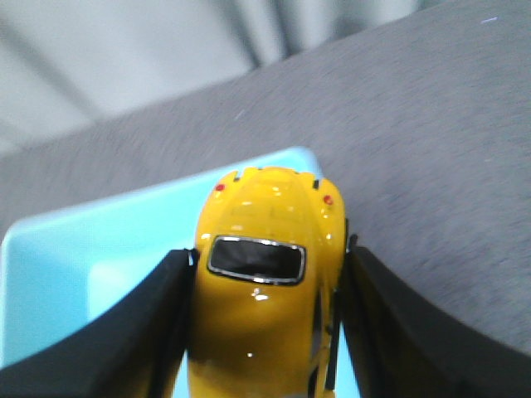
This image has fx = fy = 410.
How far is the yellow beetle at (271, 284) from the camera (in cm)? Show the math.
Physical size ≈ 3.9 cm
Edge pixels: (196, 280), (334, 289)
Apparent size = √((334 − 196)² + (289 − 280)²) = 138 px
Distance from the camera = focal length × physical size ÷ apparent size = 410 × 3.9 ÷ 138 = 11.6 cm
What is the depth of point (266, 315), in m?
0.101
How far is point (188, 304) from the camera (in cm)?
10.8
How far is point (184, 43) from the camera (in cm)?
41.6
